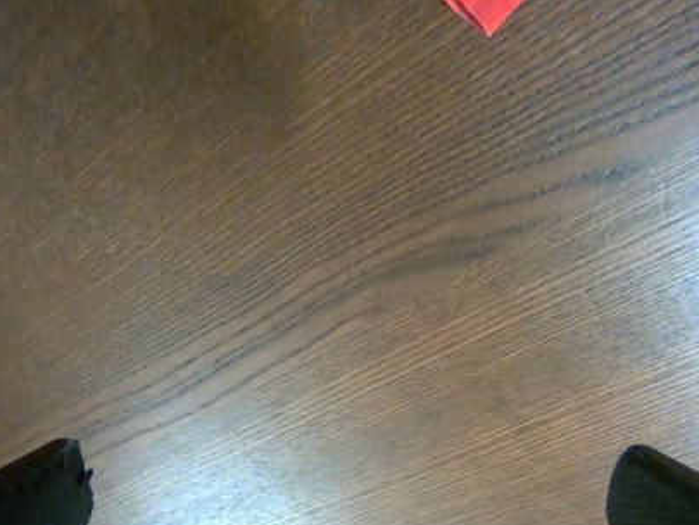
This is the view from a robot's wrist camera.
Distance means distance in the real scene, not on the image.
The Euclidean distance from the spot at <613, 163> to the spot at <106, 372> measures 21.9 centimetres.
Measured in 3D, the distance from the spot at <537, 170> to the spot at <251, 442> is 16.5 centimetres.
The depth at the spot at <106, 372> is 24.7 centimetres.
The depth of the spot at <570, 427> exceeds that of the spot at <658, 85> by 5.0 centimetres.
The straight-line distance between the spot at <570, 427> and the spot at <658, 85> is 12.8 centimetres.
